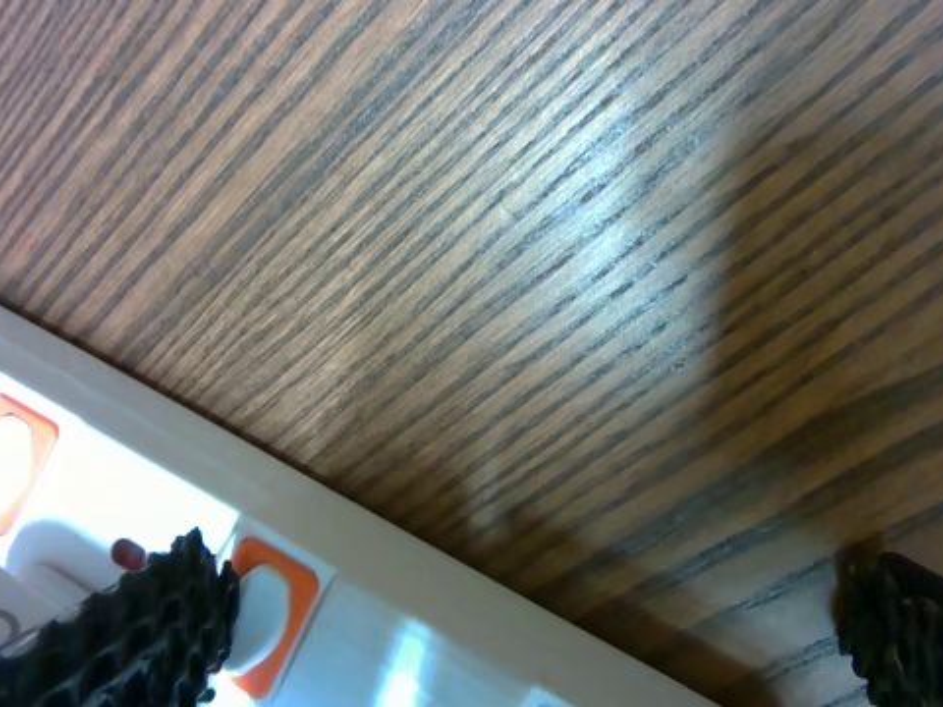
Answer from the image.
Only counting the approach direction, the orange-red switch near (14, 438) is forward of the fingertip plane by two centimetres.
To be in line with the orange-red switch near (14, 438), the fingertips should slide nine centimetres to the left.
